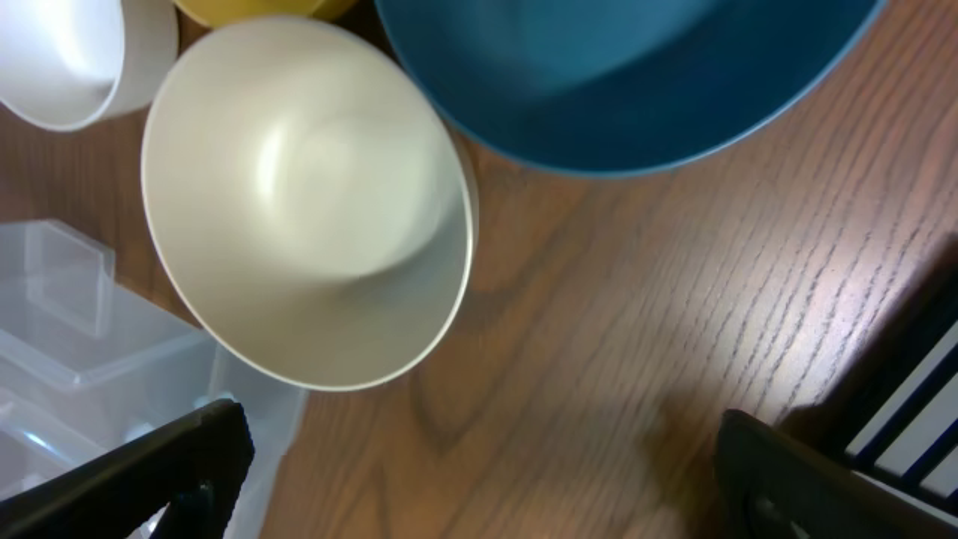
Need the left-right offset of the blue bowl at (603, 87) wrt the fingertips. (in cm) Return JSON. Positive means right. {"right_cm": 5.7}
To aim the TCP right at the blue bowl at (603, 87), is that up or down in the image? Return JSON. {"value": "up"}
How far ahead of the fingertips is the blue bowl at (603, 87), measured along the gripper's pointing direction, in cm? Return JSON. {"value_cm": 16.1}
